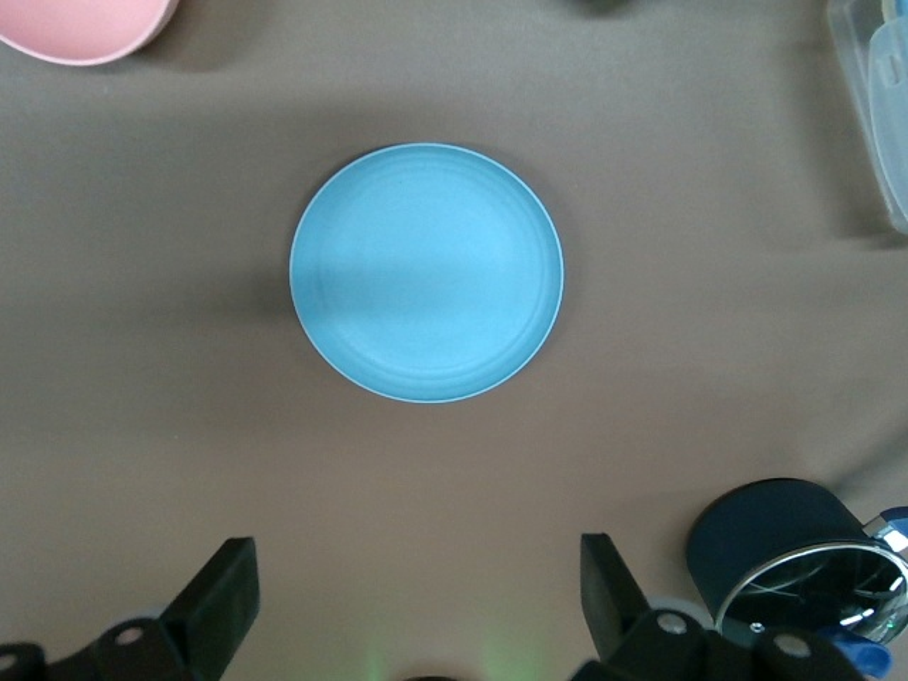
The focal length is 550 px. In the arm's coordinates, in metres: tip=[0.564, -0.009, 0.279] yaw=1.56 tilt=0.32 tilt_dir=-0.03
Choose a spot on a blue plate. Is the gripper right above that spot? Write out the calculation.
Blue plate: at (427, 268)
Where the gripper would land: (440, 267)
Offset right in the picture ≈ -0.010 m
Offset up in the picture ≈ -0.001 m
Picture right, in the arm's axes = (cos(yaw), sin(yaw)) = (cos(1.56), sin(1.56)) = (0.011, 1.000)
Picture up, in the arm's axes = (-sin(yaw), cos(yaw)) = (-1.000, 0.011)
Move = offset right × picture right + offset up × picture up = -0.010 × (0.011, 1.000) + (-0.001) × (-1.000, 0.011) = (0.001, -0.010) m
Goal = tip + move = (0.564, -0.009) + (0.001, -0.010) = (0.565, -0.019) m
Length of the move = √(0.001² + (-0.010)²) = 0.010 m
Lined up (within 0.02 m)? 0.010 < 0.02, so yes
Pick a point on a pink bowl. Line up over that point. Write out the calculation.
Pink bowl: at (64, 31)
Where the gripper would land: (440, 267)
Offset right in the picture ≈ -0.222 m
Offset up in the picture ≈ 0.157 m
Picture right, in the arm's axes = (cos(yaw), sin(yaw)) = (cos(1.56), sin(1.56)) = (0.011, 1.000)
Picture up, in the arm's axes = (-sin(yaw), cos(yaw)) = (-1.000, 0.011)
Move = offset right × picture right + offset up × picture up = -0.222 × (0.011, 1.000) + 0.157 × (-1.000, 0.011) = (-0.159, -0.220) m
Goal = tip + move = (0.564, -0.009) + (-0.159, -0.220) = (0.405, -0.229) m
Length of the move = √((-0.159)² + (-0.220)²) = 0.271 m
Already lined up (within 0.02 m)? 0.271 ≥ 0.02, so no
